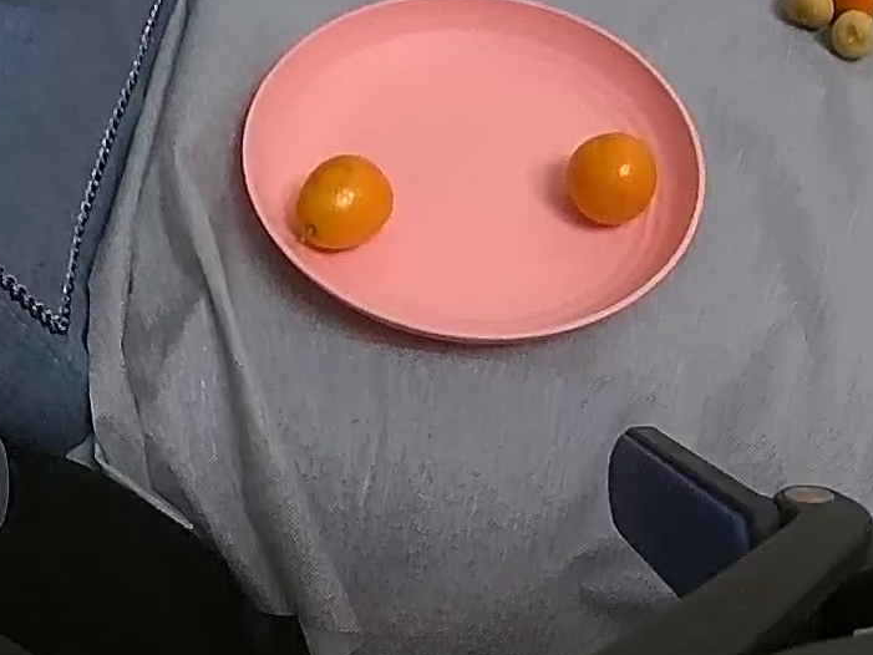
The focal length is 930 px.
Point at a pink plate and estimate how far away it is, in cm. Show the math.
Location: (473, 100)
Edges: (243, 167), (703, 167)
Size in the image = 703 - 243 = 460 px
True size ≈ 19.9 cm
Depth = focal length · true size / size in the image = 930 · 19.9 / 460 = 40.2 cm
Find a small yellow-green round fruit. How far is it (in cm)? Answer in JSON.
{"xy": [806, 4], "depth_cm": 46.7}
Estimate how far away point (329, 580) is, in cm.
29.9
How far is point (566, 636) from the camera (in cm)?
28.7
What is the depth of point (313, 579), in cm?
29.9
